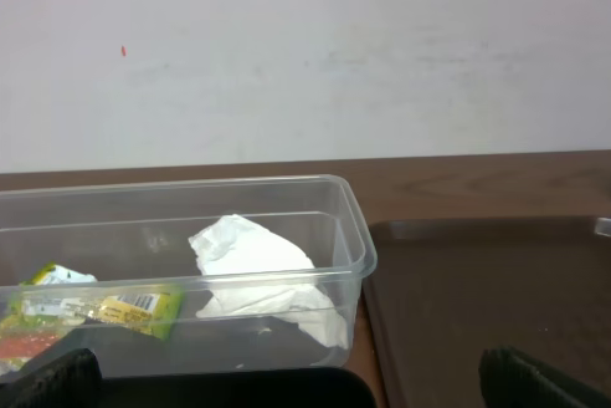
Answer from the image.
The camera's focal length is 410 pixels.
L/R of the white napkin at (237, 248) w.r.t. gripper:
left
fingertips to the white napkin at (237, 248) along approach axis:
23.2 cm
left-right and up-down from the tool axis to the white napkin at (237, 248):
left: 4.7 cm, then down: 9.9 cm
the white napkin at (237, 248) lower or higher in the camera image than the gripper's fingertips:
higher
